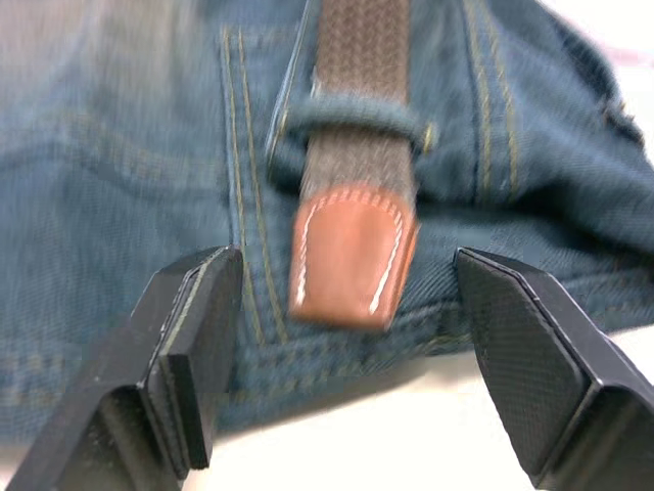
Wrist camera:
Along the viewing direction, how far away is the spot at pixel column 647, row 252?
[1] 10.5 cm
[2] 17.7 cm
1
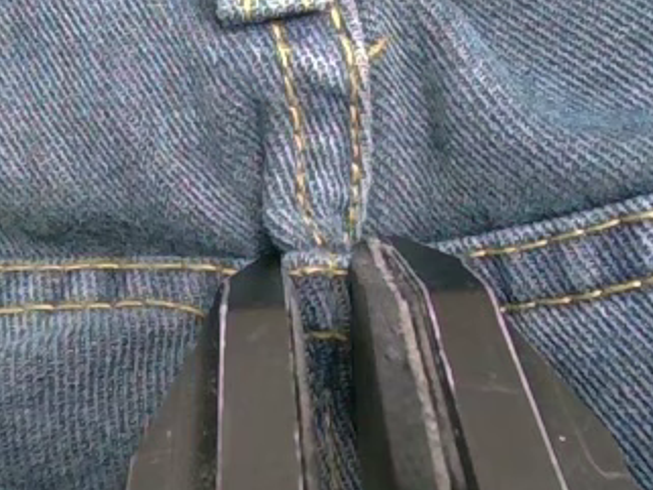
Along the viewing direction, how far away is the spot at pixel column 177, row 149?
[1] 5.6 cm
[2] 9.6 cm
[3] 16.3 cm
2
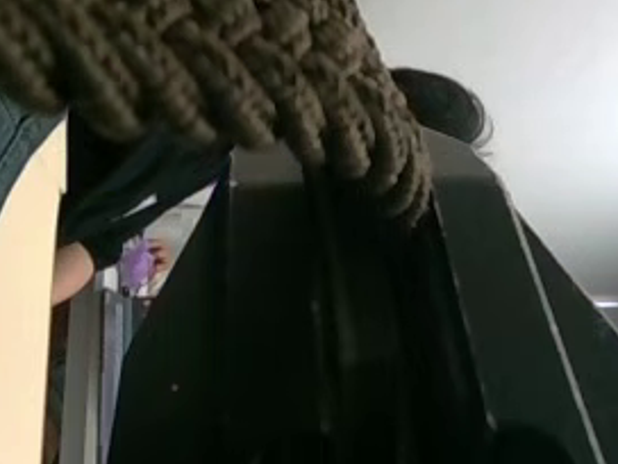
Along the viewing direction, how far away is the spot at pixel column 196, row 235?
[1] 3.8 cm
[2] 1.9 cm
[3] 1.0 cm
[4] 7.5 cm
4
